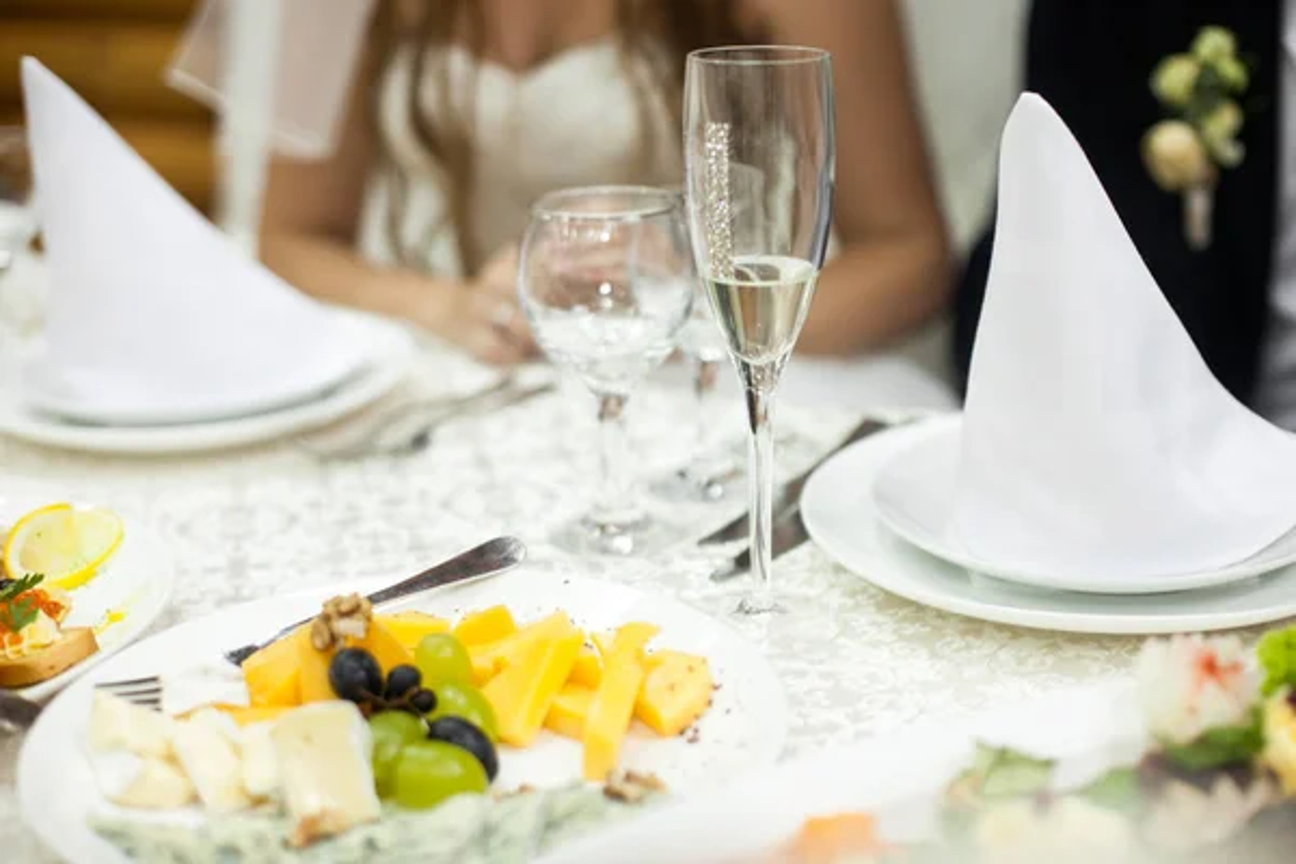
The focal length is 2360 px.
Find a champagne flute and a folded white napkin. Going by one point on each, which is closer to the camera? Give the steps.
Champagne flute: at (772, 236), depth ≈ 86.6 cm
Folded white napkin: at (156, 292), depth ≈ 117.7 cm
Comparison: 86.6 < 117.7
Closer to the camera: champagne flute
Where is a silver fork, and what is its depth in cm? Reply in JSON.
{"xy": [411, 586], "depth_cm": 91.1}
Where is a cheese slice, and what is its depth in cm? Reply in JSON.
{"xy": [325, 770], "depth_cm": 75.5}
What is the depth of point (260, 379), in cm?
119.3
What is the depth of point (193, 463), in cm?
114.8
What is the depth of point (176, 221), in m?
1.19
